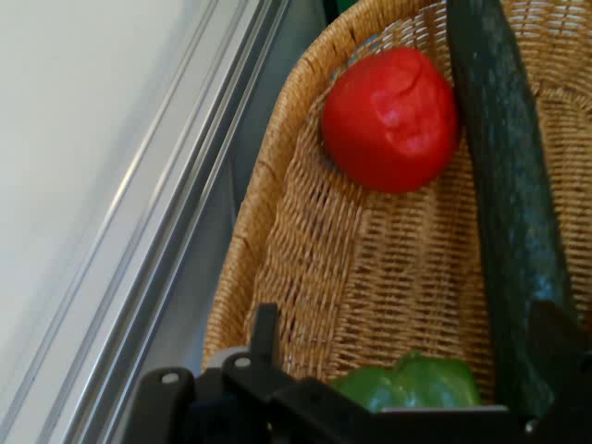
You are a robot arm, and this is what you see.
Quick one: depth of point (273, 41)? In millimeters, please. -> Roughly 556 mm from the viewpoint.
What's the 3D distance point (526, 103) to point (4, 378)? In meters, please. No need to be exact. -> About 0.36 m.
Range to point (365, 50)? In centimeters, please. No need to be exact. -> Its depth is about 35 cm.
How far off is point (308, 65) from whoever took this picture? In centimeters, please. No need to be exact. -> The depth is 33 cm.
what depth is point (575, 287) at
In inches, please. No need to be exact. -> It's roughly 12 in from the lens.
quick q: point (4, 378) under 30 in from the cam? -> Yes.
